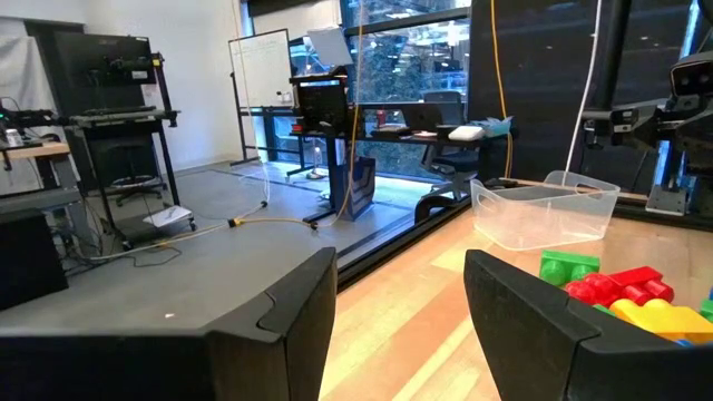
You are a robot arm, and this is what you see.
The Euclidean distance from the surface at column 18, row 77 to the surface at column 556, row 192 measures 3.644 meters.
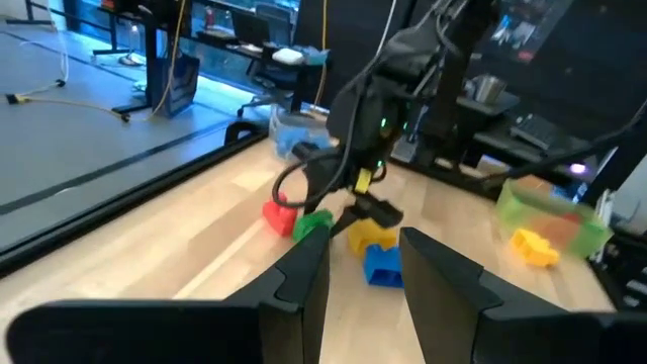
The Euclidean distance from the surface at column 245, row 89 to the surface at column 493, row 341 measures 3.712 meters.
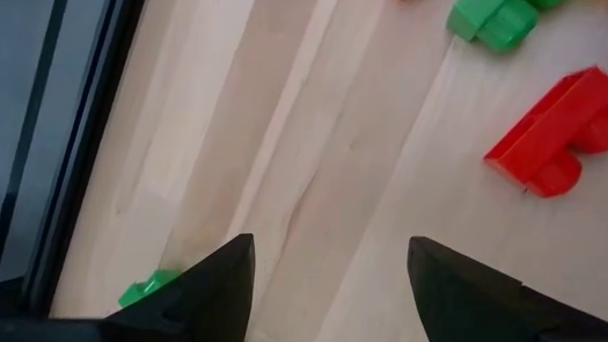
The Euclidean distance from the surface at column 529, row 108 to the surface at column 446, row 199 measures 0.071 meters.
